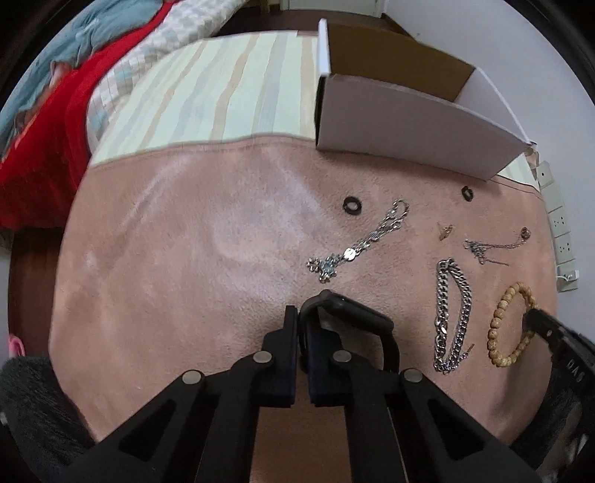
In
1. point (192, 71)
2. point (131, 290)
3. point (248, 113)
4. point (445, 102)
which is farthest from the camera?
point (192, 71)

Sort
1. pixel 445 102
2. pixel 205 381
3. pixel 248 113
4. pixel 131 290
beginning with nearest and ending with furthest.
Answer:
1. pixel 205 381
2. pixel 445 102
3. pixel 131 290
4. pixel 248 113

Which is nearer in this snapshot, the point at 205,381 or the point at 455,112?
the point at 205,381

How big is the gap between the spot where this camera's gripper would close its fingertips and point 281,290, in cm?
1.7

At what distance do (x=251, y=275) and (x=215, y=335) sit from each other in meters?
0.045

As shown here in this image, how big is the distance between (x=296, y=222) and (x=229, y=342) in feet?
0.286

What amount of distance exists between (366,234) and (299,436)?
142mm

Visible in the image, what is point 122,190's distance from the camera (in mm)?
152

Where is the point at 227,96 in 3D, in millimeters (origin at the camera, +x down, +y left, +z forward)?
(-154, 71, 179)

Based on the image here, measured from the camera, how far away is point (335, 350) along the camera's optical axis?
0.270 ft

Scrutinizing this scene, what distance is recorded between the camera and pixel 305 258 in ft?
0.463

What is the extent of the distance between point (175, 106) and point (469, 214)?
0.997 feet

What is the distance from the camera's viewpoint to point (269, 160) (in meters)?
0.158

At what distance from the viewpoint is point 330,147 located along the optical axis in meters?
0.161

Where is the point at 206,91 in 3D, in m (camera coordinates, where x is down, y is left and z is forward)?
(-0.170, 0.098, 0.182)

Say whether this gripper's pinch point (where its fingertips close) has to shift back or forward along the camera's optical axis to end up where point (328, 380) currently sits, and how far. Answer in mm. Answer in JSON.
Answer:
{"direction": "back", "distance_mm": 63}

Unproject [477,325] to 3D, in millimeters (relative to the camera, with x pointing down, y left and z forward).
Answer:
(57, -139, 131)

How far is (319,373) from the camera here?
0.071m

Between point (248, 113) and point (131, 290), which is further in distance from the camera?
point (248, 113)

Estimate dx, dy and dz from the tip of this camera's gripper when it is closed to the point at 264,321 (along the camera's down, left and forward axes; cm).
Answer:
(0.7, 2.0, 0.1)

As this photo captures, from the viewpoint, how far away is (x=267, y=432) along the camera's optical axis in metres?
0.113

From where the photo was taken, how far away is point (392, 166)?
0.161 metres

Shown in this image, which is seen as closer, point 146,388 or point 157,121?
point 146,388

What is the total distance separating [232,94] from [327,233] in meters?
0.170

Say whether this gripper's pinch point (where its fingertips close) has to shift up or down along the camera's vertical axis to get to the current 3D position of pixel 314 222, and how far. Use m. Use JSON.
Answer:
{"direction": "up", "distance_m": 0.054}

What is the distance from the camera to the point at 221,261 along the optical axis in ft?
0.459

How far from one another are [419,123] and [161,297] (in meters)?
0.212
